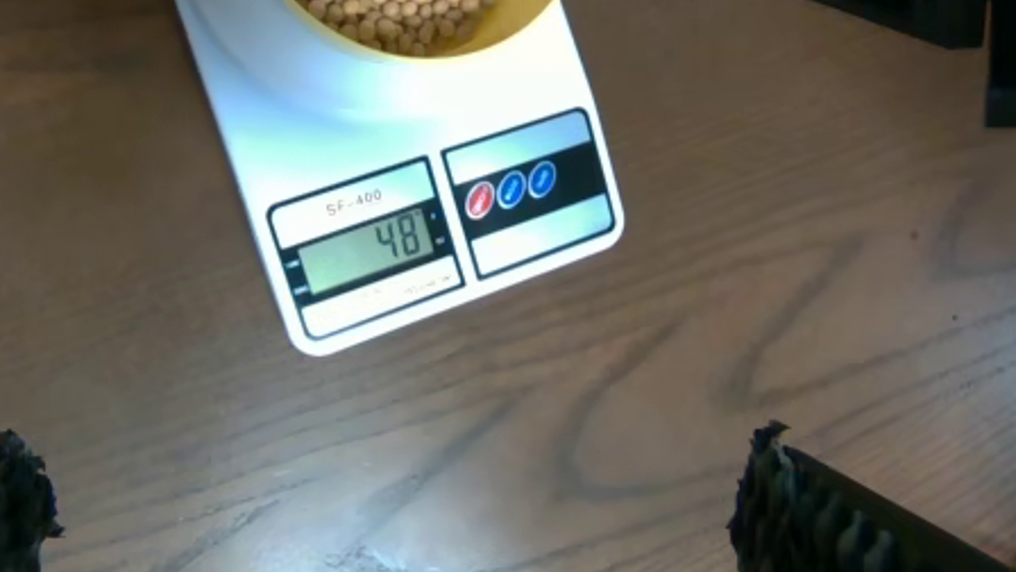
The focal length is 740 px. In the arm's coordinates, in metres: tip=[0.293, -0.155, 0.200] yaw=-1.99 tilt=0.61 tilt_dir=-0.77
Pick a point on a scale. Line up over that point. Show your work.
Scale: at (345, 114)
Where the gripper would land: (272, 367)
Offset right in the image: about 0.020 m
Offset up in the image: about 0.094 m
Image right, in the arm's axes = (cos(yaw), sin(yaw)) = (cos(-1.99), sin(-1.99)) = (-0.407, -0.913)
Image up, in the arm's axes = (-sin(yaw), cos(yaw)) = (0.913, -0.407)
Move = offset right * image right + offset up * image up = 0.020 * (-0.407, -0.913) + 0.094 * (0.913, -0.407) = (0.078, -0.057) m
New position = tip + move = (0.293, -0.155) + (0.078, -0.057) = (0.371, -0.212) m
Distance to move = sqrt(0.078^2 + (-0.057)^2) = 0.097 m
Lined up before moving (within 0.02 m)? 0.097 >= 0.02, so no
